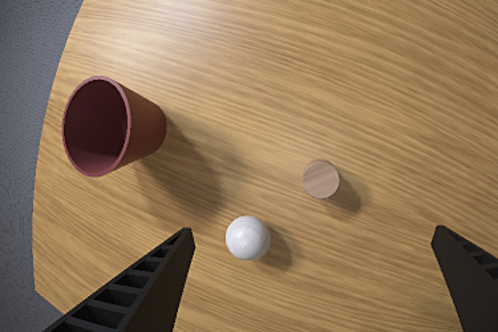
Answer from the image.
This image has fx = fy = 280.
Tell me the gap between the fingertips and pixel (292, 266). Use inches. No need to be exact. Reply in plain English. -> roughly 7 inches
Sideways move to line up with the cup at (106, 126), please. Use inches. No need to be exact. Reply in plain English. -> Should be 7 inches left.
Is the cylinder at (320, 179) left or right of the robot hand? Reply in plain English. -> Right, as far as I can tell.
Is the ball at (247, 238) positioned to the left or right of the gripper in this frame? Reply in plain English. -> My answer: left.
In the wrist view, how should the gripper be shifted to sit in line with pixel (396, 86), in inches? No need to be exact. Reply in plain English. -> Translate 3 inches right and 1 inch up.
